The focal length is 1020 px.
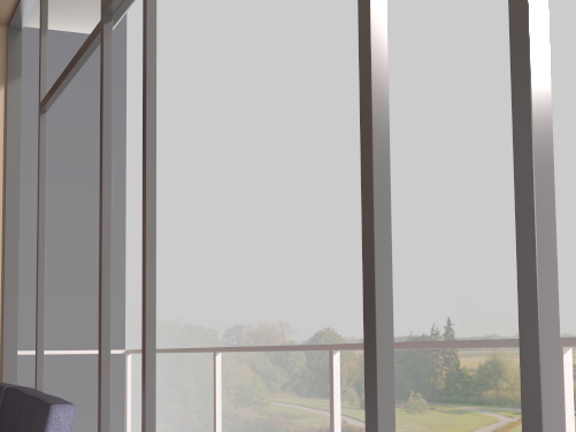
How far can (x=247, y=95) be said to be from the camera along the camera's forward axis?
2430 cm

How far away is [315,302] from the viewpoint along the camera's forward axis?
913 inches

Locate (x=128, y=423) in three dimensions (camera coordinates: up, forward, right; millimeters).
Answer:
(-1338, 6531, -1031)

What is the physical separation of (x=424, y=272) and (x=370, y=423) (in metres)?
21.0

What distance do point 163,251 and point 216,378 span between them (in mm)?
19655

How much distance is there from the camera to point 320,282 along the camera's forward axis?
2322 cm

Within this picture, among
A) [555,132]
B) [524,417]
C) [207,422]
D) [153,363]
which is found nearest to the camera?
[524,417]

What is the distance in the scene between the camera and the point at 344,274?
2308cm

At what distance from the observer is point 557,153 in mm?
22067

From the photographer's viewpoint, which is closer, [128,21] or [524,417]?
[524,417]

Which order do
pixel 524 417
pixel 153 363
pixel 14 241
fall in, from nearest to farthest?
1. pixel 524 417
2. pixel 153 363
3. pixel 14 241

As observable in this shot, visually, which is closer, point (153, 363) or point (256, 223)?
point (153, 363)

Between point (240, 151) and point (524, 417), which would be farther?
point (240, 151)

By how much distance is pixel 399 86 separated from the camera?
76.3ft

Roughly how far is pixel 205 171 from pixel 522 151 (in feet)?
75.5

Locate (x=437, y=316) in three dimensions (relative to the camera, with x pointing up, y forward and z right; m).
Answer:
(-2.22, 22.35, 3.29)

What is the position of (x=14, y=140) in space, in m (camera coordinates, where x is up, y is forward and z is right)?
(0.47, 6.46, -1.72)

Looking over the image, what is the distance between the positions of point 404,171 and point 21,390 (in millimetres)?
20351

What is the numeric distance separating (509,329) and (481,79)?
5.55m

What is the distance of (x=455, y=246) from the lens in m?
22.4

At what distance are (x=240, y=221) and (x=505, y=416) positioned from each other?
24.5 feet

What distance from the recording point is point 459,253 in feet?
73.5

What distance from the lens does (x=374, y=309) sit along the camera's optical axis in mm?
1817
